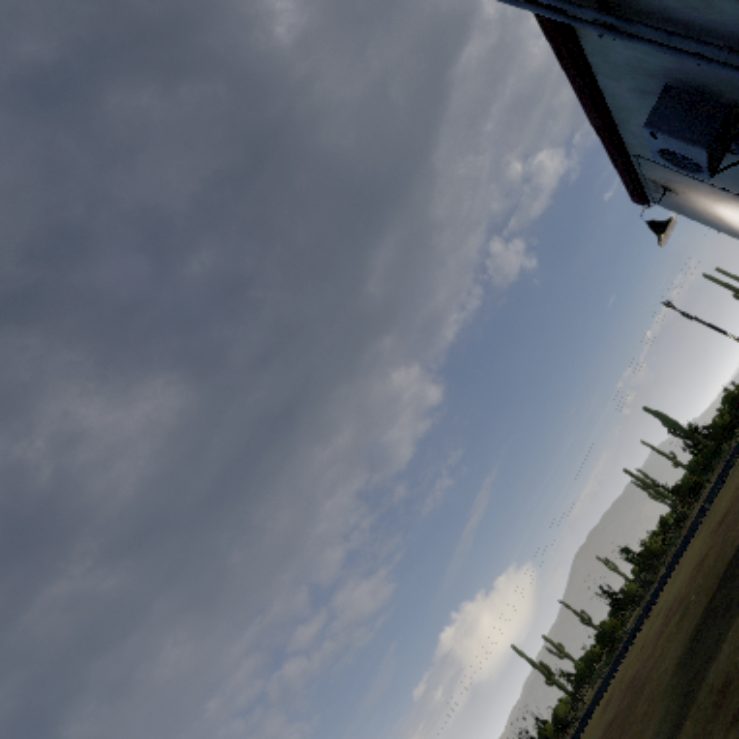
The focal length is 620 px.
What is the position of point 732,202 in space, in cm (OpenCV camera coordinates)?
(423, -195, 648)

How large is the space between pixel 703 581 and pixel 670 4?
19790 mm

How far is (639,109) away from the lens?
5.30 meters

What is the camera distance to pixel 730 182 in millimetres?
5886

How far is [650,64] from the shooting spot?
4304mm

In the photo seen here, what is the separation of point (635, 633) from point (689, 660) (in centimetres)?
1923

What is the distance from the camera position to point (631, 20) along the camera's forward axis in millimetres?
3654

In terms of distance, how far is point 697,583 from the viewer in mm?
19678

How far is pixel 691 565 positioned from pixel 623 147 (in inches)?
871

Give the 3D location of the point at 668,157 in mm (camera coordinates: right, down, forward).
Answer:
(2575, -1823, 4827)

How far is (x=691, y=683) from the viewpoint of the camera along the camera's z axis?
40.7ft

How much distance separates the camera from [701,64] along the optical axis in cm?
362

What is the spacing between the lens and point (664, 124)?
437 cm

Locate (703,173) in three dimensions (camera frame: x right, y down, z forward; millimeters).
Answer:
(2836, -1667, 4735)

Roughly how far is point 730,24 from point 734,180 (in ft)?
9.90

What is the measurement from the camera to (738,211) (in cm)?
672

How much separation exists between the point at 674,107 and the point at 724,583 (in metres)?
14.5
